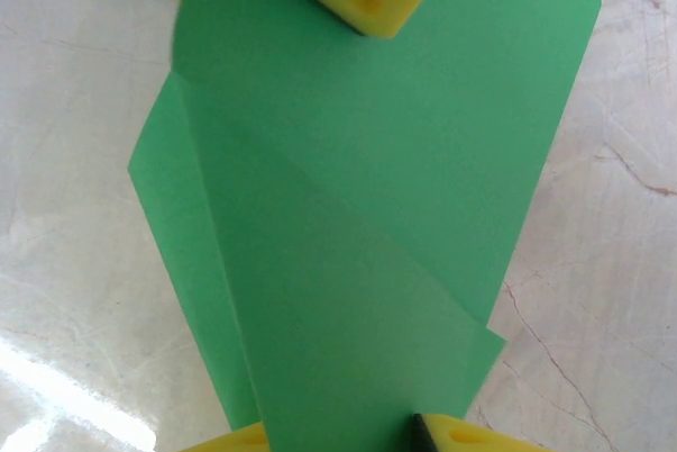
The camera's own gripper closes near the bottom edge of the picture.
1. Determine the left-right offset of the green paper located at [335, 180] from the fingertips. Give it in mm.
6 millimetres left.
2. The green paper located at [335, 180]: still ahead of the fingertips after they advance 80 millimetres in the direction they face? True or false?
False.
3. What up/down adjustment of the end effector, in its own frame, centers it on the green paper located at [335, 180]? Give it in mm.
46 millimetres up.
